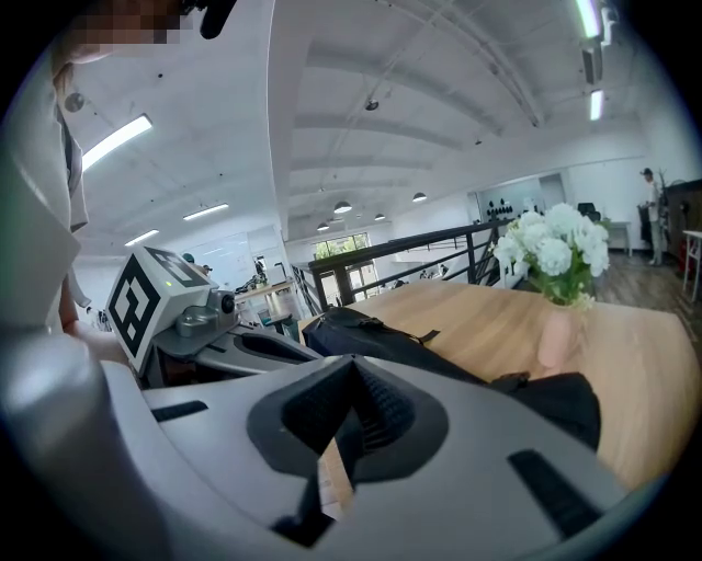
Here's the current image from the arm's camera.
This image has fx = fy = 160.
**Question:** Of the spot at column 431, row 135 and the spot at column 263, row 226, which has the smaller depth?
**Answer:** spot at column 431, row 135

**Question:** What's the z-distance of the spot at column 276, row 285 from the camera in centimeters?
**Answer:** 234

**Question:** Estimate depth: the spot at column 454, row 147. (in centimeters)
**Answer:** 372

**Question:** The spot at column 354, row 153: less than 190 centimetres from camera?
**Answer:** No

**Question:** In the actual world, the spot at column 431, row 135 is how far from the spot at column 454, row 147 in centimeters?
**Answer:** 118

